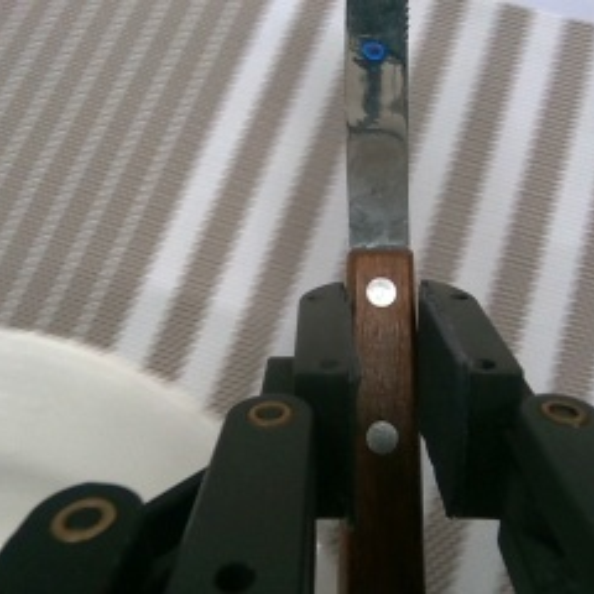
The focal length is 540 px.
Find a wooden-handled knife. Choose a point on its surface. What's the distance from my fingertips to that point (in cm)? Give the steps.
Where the fingertips would meet: at (375, 327), depth: about 11.2 cm
Wooden-handled knife: at (382, 568), depth: about 8.2 cm
Ahead = object depth - fingertip depth = 8.2 - 11.2 = -3.0 cm
Right of the fingertips: about -0.1 cm
Down from the fingertips: about 3.5 cm
Distance = sqrt(ahead^2 + right^2 + down^2) = sqrt((-3.0)^2 + (-0.1)^2 + 3.5^2) = 4.6 cm
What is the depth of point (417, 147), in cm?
17.3
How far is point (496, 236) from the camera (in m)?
0.164
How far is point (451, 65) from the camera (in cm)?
18.0
